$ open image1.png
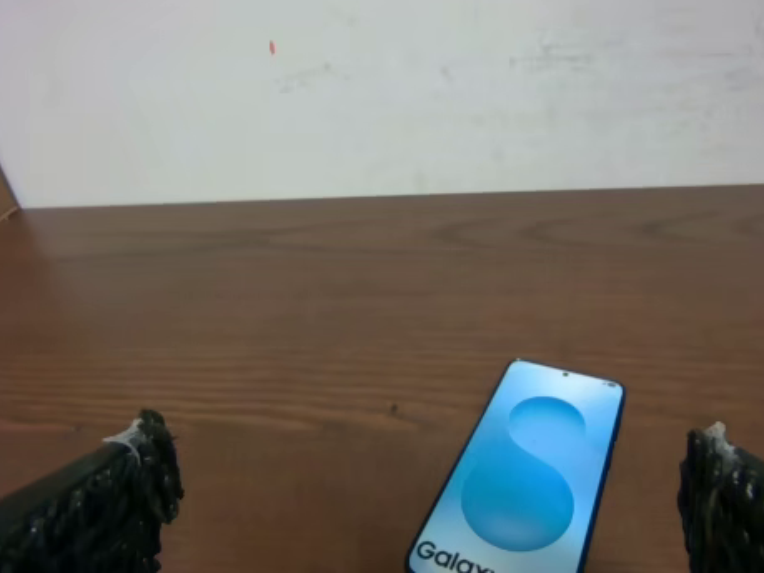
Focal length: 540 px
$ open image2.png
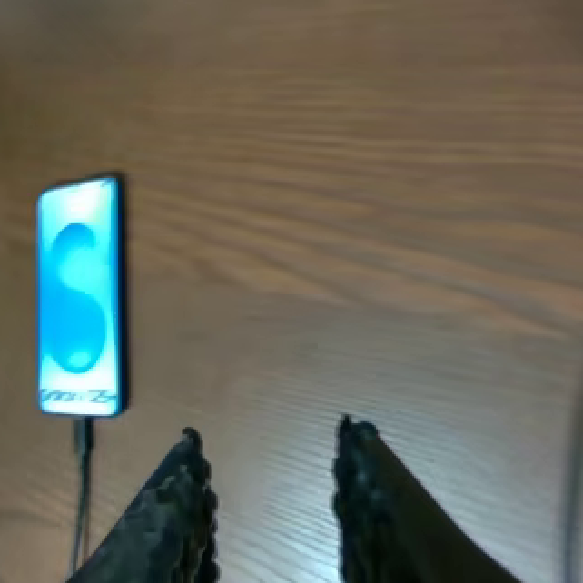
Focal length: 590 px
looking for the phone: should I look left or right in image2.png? left
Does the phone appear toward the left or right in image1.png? right
